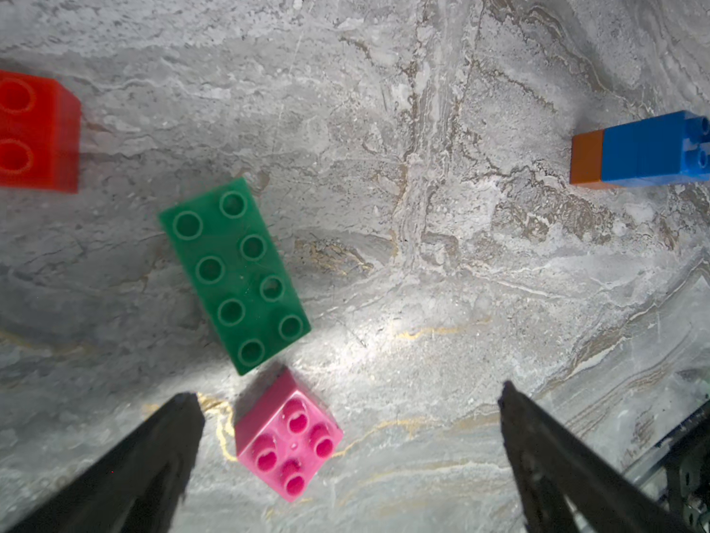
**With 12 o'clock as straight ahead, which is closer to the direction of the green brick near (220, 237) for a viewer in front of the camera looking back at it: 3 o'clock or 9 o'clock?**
3 o'clock

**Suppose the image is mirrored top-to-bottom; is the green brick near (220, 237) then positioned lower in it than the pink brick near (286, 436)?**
yes

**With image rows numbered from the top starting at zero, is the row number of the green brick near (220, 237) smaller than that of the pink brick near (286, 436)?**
yes

